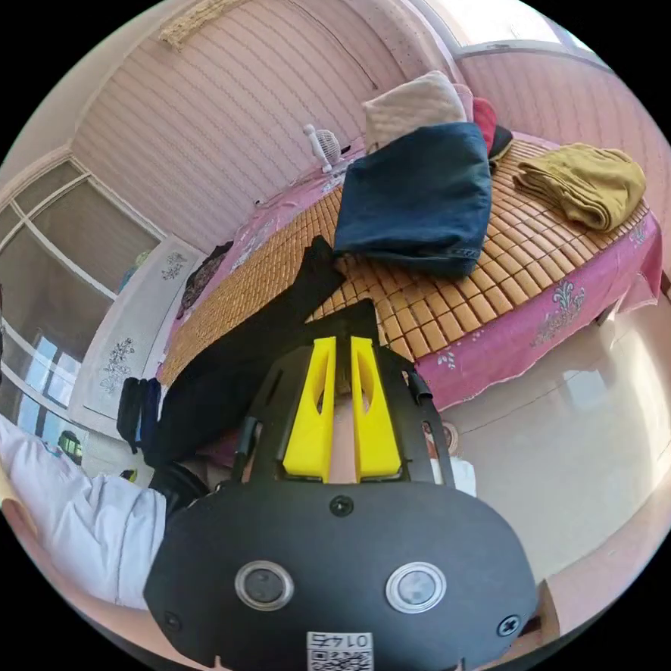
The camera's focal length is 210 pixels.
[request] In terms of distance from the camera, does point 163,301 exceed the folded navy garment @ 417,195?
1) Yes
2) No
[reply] 1)
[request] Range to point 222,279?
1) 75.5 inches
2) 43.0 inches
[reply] 2)
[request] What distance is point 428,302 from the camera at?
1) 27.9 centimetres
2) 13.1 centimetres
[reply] 1)
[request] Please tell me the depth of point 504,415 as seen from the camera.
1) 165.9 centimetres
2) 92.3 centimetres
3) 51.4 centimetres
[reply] 3)
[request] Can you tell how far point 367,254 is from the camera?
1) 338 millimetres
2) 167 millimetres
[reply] 1)
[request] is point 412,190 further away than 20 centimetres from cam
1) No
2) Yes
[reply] 2)
